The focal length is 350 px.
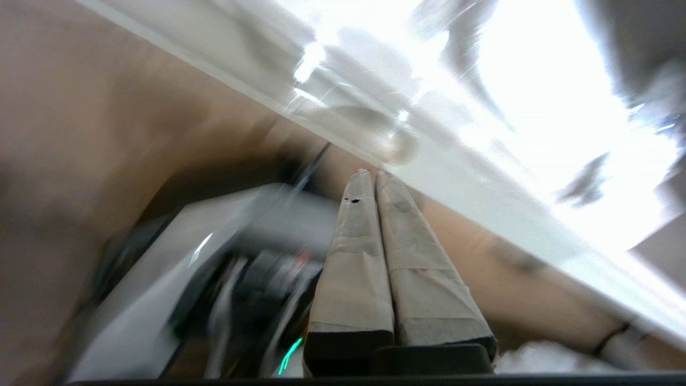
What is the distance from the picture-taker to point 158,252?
598 millimetres

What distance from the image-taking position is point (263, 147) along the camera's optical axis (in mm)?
737

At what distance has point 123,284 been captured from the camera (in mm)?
604

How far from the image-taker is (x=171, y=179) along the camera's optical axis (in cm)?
71.7

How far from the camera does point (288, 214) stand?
632 mm

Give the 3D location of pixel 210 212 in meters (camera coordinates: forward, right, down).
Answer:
(0.596, -0.228, 0.025)

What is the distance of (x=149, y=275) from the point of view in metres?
0.59

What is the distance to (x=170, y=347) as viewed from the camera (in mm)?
670

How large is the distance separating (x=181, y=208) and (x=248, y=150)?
0.19 m

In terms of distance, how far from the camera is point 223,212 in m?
0.59

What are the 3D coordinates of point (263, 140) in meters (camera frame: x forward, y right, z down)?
(0.732, -0.169, -0.120)

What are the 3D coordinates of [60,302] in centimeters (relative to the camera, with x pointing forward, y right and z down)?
(75.6, -62.3, 23.1)

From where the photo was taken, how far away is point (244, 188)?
24.20 inches
